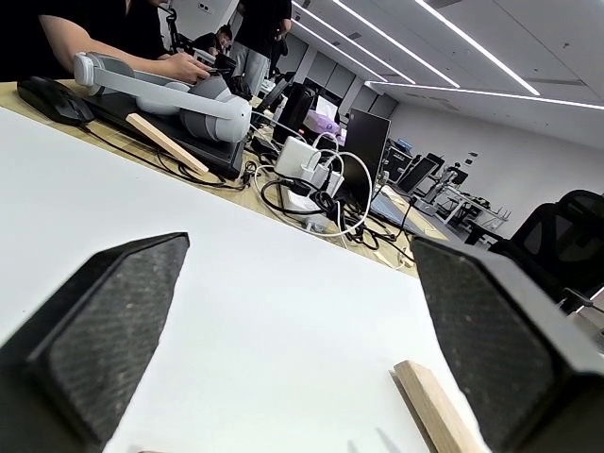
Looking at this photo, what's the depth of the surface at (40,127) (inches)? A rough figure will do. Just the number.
13
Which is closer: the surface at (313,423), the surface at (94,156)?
surface at (313,423)
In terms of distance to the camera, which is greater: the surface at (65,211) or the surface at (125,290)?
surface at (65,211)
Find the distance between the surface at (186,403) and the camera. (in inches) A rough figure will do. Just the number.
7
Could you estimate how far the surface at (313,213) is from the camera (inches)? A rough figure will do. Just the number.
20
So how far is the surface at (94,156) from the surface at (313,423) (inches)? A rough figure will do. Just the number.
15
